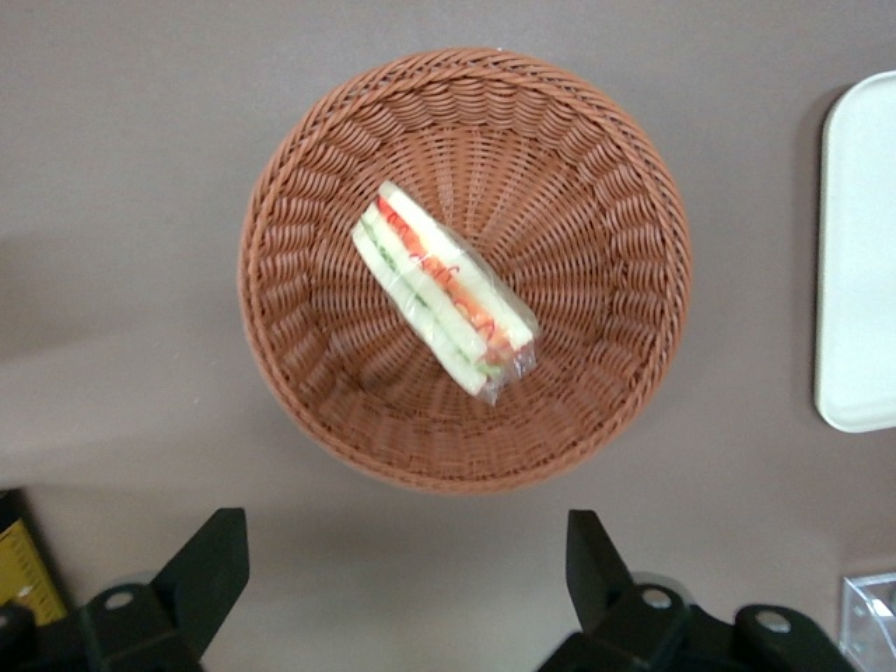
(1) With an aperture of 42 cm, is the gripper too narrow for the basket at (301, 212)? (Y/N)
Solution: N
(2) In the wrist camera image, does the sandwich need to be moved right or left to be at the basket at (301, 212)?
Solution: left
